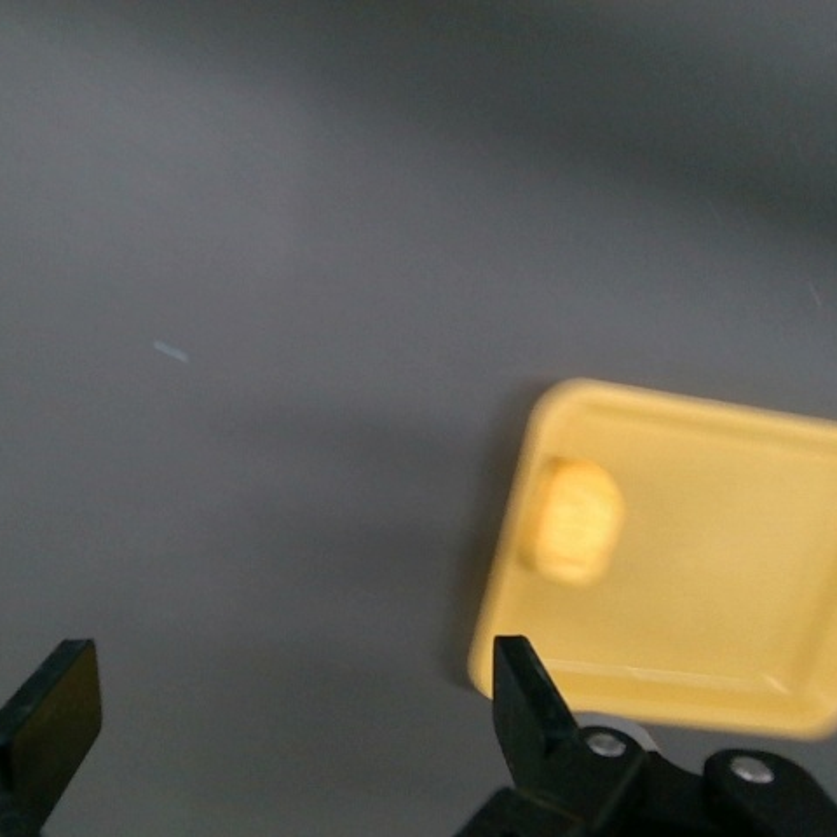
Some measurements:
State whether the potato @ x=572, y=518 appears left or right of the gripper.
Right.
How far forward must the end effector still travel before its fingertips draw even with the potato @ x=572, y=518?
12.6 in.
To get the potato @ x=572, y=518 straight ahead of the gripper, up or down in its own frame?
Down.
